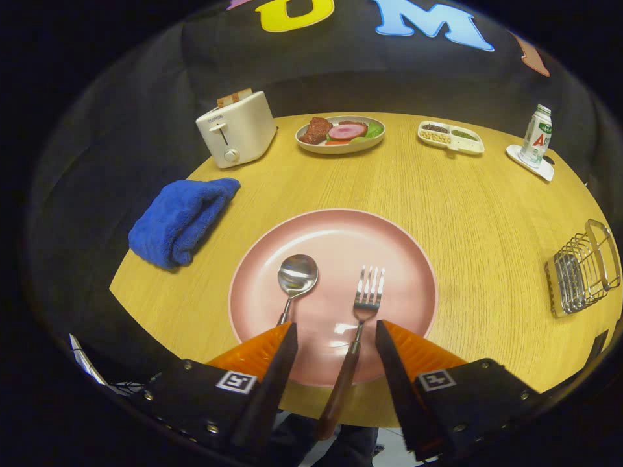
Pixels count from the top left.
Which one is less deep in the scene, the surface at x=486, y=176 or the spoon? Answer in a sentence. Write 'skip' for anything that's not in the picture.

Of the spoon and the surface at x=486, y=176, the one nearer the lens is the spoon.

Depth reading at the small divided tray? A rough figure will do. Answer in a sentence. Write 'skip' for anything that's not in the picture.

The small divided tray appears at a camera distance of 36 cm.

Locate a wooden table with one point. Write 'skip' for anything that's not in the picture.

x=470, y=194

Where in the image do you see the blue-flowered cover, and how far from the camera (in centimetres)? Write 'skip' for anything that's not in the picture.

skip

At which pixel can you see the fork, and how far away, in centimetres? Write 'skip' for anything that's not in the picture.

x=366, y=299, 19 cm

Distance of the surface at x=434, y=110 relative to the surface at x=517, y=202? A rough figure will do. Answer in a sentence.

The direct distance between the surface at x=517, y=202 and the surface at x=434, y=110 works out to 46 cm.

